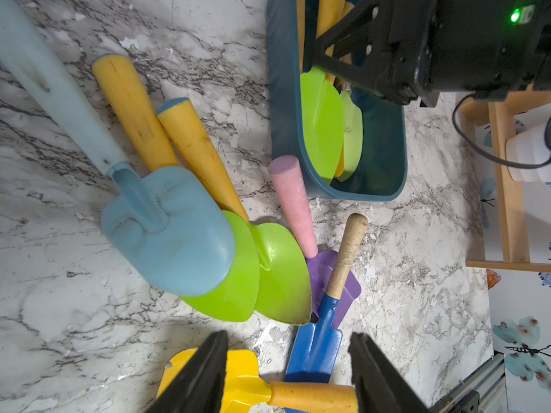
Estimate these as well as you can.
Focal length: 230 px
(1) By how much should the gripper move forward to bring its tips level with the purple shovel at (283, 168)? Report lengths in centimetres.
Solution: 11.3 cm
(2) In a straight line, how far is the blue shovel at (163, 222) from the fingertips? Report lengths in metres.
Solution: 0.112 m
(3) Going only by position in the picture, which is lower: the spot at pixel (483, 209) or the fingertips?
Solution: the fingertips
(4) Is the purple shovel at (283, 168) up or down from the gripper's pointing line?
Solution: up
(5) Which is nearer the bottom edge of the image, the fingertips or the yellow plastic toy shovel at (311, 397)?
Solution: the yellow plastic toy shovel at (311, 397)
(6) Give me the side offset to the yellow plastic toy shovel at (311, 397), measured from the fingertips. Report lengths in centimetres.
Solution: 2.2 cm right
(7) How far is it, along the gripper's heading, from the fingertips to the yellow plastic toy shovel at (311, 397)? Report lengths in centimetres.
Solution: 6.0 cm
